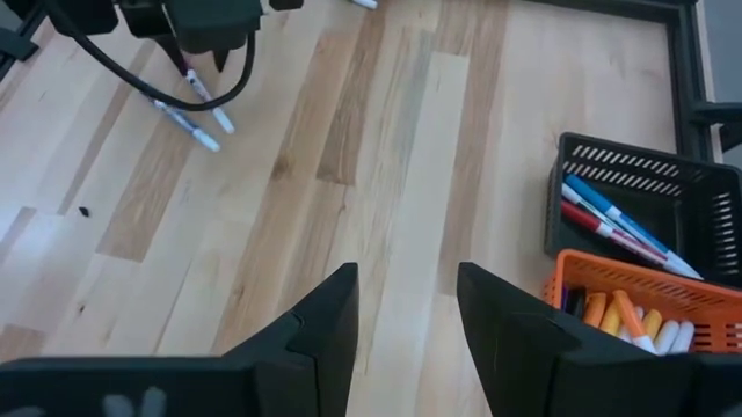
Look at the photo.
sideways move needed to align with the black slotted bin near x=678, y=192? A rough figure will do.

right 281 mm

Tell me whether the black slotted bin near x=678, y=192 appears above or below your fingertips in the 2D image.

above

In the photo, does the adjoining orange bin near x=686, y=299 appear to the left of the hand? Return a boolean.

false

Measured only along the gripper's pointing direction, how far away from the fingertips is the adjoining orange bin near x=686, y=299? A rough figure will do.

around 161 mm

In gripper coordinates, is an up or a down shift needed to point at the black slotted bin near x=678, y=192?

down

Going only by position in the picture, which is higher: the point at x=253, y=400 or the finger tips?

the finger tips

